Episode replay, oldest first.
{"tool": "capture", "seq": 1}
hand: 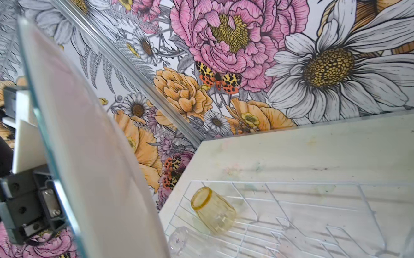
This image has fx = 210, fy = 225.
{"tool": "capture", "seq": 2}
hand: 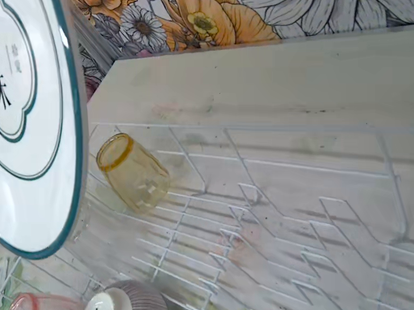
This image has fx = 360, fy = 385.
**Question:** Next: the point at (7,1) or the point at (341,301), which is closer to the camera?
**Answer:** Looks like the point at (7,1).

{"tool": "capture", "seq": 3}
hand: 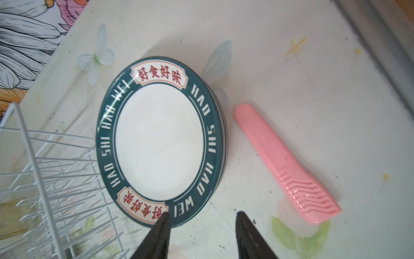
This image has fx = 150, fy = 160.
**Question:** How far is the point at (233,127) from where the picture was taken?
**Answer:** Looks like 7.5 inches.

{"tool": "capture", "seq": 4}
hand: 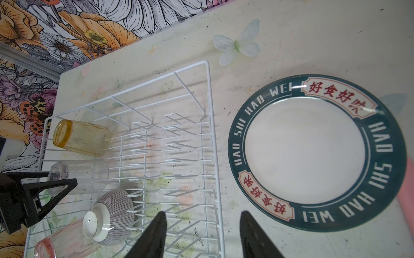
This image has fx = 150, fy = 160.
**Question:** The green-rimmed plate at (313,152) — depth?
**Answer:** About 8.4 inches from the camera.

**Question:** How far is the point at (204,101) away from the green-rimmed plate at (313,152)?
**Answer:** roughly 8.6 inches

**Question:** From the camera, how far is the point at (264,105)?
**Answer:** Its depth is about 9.5 inches.

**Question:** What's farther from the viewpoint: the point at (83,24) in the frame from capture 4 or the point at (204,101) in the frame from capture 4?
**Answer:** It's the point at (83,24) in the frame from capture 4.

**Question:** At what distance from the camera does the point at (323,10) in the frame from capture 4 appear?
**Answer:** Somewhere near 10.3 inches.

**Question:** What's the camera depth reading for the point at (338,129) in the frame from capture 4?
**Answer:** The depth is 8.0 inches.

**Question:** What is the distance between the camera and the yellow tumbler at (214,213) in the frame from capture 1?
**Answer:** Close to 18.9 inches.

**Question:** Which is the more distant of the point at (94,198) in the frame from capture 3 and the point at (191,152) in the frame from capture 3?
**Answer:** The point at (94,198) in the frame from capture 3 is deeper.

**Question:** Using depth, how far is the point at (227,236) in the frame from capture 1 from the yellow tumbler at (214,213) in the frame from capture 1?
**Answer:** About 3.3 inches.

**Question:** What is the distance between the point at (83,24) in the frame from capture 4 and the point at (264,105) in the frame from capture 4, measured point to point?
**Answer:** My estimate is 22.7 inches.

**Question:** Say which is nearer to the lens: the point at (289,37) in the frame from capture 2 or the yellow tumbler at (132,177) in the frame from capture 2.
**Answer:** That would be the yellow tumbler at (132,177) in the frame from capture 2.

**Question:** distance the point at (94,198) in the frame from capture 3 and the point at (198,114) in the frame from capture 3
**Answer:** Estimated: 11.8 inches.

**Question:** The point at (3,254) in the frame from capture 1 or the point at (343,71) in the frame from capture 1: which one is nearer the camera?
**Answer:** Should be the point at (343,71) in the frame from capture 1.

